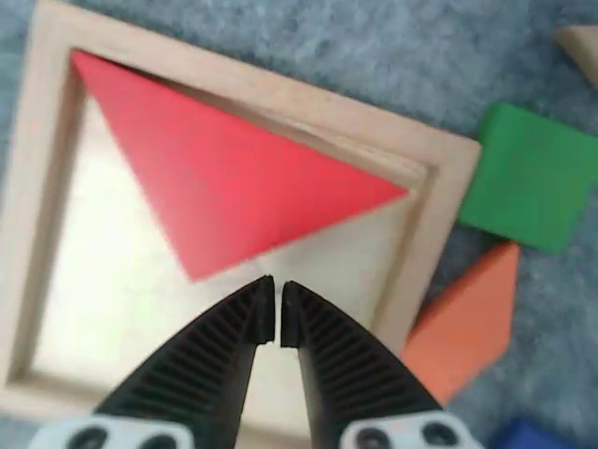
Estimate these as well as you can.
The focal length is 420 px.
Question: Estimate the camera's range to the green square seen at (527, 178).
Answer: 125 millimetres

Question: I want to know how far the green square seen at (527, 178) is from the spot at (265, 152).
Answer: 77 millimetres

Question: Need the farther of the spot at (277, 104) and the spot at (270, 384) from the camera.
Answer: the spot at (270, 384)

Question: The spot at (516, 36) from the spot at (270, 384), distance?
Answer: 132 millimetres

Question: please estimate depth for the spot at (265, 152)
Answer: 120 millimetres

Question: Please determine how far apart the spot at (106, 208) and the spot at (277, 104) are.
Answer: 60 millimetres

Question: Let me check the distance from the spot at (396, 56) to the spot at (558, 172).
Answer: 58 millimetres

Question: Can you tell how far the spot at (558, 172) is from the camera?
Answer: 125 millimetres

